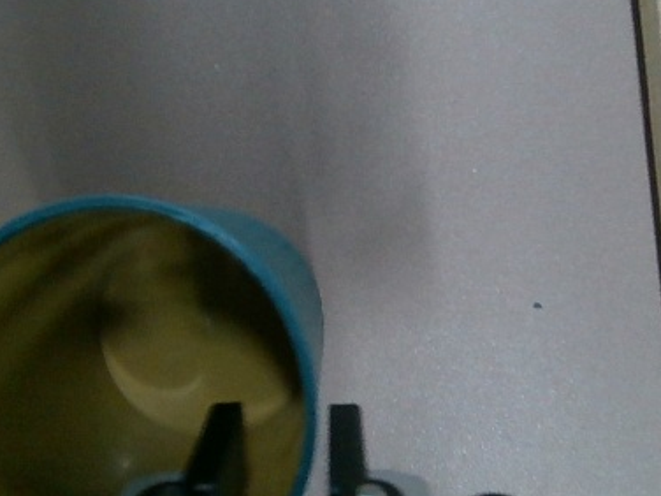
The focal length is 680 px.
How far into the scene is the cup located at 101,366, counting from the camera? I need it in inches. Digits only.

8.3

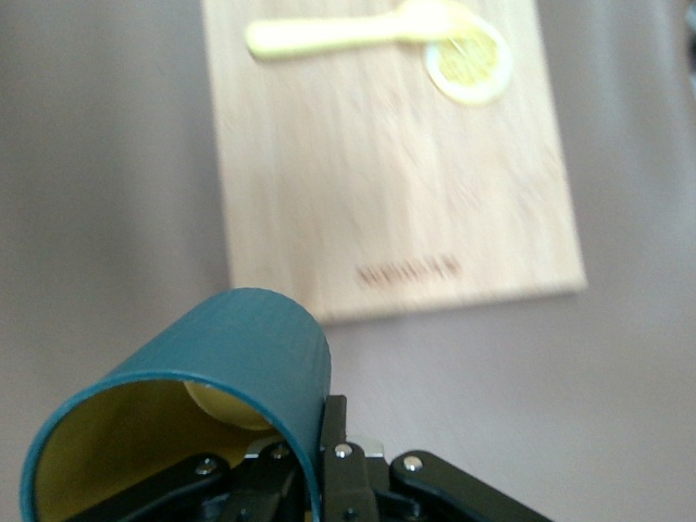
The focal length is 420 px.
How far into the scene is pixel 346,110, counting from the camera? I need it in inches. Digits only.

11.5

